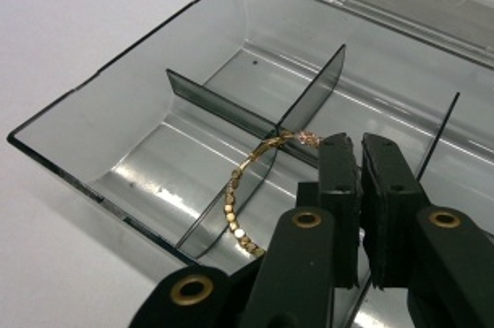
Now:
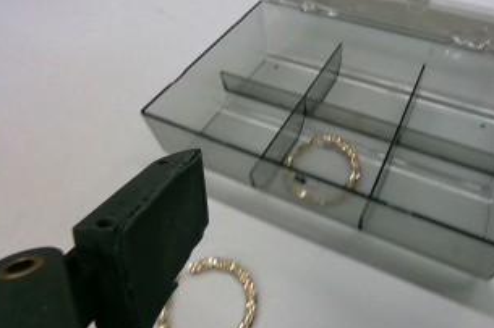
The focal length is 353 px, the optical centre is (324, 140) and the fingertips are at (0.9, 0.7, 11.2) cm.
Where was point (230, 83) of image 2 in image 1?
[180, 86]
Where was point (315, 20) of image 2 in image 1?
[312, 5]
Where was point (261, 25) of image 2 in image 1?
[238, 2]
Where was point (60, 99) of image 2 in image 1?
out of view
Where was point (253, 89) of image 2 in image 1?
[210, 101]
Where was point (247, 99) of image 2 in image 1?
[203, 110]
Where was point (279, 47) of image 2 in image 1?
[262, 35]
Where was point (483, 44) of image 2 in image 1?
out of view
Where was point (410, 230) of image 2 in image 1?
out of view
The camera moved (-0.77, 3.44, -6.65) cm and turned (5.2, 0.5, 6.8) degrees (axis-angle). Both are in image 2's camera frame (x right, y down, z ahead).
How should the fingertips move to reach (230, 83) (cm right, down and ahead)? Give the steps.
In image 1: (180, 86)
Lens distortion: small
Corrected for the turn = (180, 86) rotated by (-5.2, -0.5, -6.8) degrees = (174, 136)
Shift in x = 174 - 230 = -56 px
Pixels from centre = 174 - 324 = -150 px
Depth = (focal length · move right - pixels from centre · move ahead) / shift = (353 · (-0.77) - (-150) · (-6.65)) / (-56) = (-271.81 - 997.5) / (-56) = -1269.31 / (-56) = 22.7 cm
Right of the camera = (x - centre x) · depth / focal length = (230 - 324) · 22.7 / 353 = -6.0 cm
Down from the camera = (y - centre y) · depth / focal length = (83 - 140) · 22.7 / 353 = -3.7 cm
Offset = (right, down, depth) - fingertips = (-6.0, -3.7, 22.7) - (0.9, 0.7, 11.2) = (-6.9, -4.4, 11.5) cm
Between the fingers? no
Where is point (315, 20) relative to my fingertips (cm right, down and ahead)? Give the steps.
In image 1: (312, 5)
Lens distortion: small
Corrected for the turn = (312, 5) rotated by (-5.2, -0.5, -6.8) degrees = (296, 43)
Shift in y = 43 - 20 = 23 px
Pixels from centre = 43 - 140 = -97 px
Depth = (focal length · move down - pixels from centre · move ahead) / shift = (353 · 3.44 - (-97) · (-6.65)) / 23 = (1214.32 - 645.05) / 23 = 569.27 / 23 = 24.8 cm
Right of the camera = (x - centre x) · depth / focal length = (315 - 324) · 24.8 / 353 = -0.6 cm
Down from the camera = (y - centre y) · depth / focal length = (20 - 140) · 24.8 / 353 = -8.4 cm
Offset = (right, down, depth) - fingertips = (-0.6, -8.4, 24.8) - (0.9, 0.7, 11.2) = (-1.5, -9.1, 13.6) cm
Between the fingers? no
